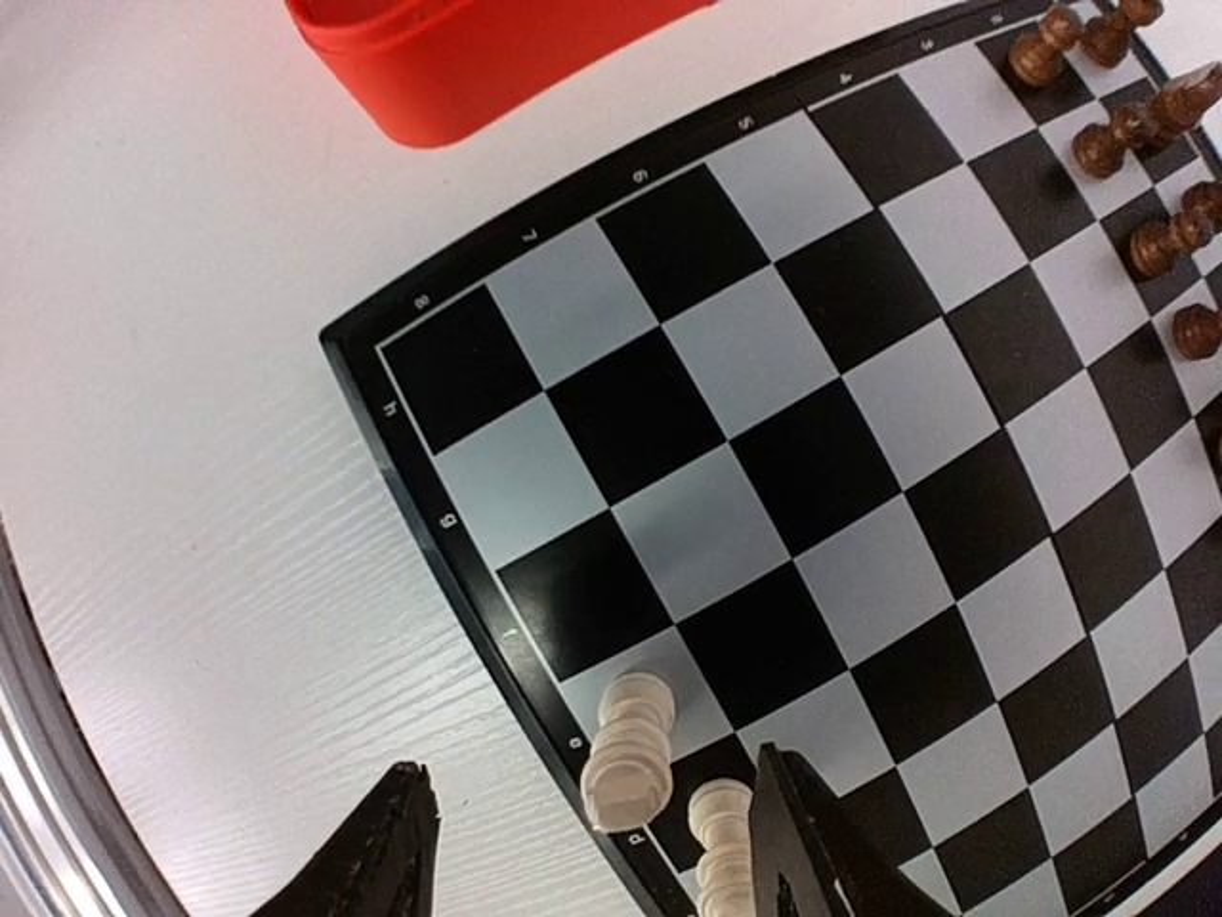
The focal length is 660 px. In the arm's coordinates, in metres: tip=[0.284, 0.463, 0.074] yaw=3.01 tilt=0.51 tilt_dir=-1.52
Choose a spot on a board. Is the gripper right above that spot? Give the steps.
Board: pixel (804, 415)
Spot straight below the gripper: (599, 767)
Gap right in the image ≈ 0.045 m
Gap up in the image ≈ 0.064 m
Image right, in the arm's axes = (cos(yaw), sin(yaw)) = (cos(3.01), sin(3.01)) = (-0.991, 0.131)
Image up, in the arm's axes = (-sin(yaw), cos(yaw)) = (-0.131, -0.991)
Move = gap right * image right + gap up * image up = 0.045 * (-0.991, 0.131) + 0.064 * (-0.131, -0.991) = (-0.053, -0.058) m
New position = tip + move = (0.284, 0.463) + (-0.053, -0.058) = (0.231, 0.405) m
Distance to move = sqrt((-0.053)^2 + (-0.058)^2) = 0.079 m
Lined up (within 0.02 m)? 0.079 >= 0.02, so no
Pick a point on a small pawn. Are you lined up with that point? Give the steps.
Small pawn: pixel (1037, 56)
Spot straight below the gripper: (599, 767)
Gap right in the image ≈ 0.124 m
Gap up in the image ≈ 0.166 m
Image right, in the arm's axes = (cos(yaw), sin(yaw)) = (cos(3.01), sin(3.01)) = (-0.991, 0.131)
Image up, in the arm's axes = (-sin(yaw), cos(yaw)) = (-0.131, -0.991)
Move = gap right * image right + gap up * image up = 0.124 * (-0.991, 0.131) + 0.166 * (-0.131, -0.991) = (-0.145, -0.148) m
New position = tip + move = (0.284, 0.463) + (-0.145, -0.148) = (0.139, 0.315) m
Distance to move = sqrt((-0.145)^2 + (-0.148)^2) = 0.207 m
Lined up (within 0.02 m)? 0.207 >= 0.02, so no
